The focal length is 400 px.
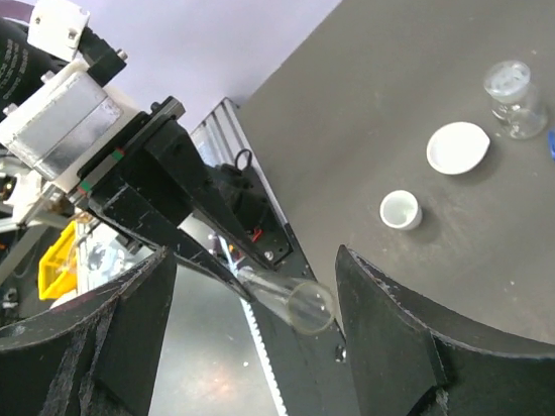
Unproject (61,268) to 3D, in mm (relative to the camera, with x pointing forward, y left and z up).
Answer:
(2431, 1360, -378)

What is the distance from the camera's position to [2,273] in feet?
9.734

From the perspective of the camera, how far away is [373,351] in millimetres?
102

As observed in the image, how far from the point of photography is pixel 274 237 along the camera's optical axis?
24.03 inches

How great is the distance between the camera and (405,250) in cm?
48.1

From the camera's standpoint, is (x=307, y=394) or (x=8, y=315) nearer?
(x=307, y=394)

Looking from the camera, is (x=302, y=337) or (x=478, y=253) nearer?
(x=478, y=253)

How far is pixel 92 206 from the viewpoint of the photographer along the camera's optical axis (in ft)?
0.644

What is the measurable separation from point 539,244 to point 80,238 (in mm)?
976

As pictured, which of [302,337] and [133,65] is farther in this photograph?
[133,65]

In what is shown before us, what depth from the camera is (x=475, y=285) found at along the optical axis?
1.382ft

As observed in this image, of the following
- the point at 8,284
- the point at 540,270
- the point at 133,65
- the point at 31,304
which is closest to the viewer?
the point at 540,270

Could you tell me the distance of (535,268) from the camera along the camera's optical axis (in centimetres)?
39.2

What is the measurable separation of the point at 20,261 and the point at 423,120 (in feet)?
11.533

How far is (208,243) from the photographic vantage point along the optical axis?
708mm

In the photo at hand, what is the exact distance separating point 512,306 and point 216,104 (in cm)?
65.8

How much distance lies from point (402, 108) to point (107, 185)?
455 millimetres

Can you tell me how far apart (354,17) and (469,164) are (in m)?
0.363

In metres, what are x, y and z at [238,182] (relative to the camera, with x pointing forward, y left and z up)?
(0.564, 0.056, 0.037)

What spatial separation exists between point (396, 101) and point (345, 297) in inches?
19.05

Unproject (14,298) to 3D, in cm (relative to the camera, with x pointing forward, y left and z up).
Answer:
(306.5, 209.6, -72.1)

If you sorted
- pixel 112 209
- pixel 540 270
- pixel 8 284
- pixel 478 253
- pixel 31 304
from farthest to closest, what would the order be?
pixel 8 284 → pixel 31 304 → pixel 478 253 → pixel 540 270 → pixel 112 209

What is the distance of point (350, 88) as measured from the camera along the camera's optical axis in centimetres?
62.2
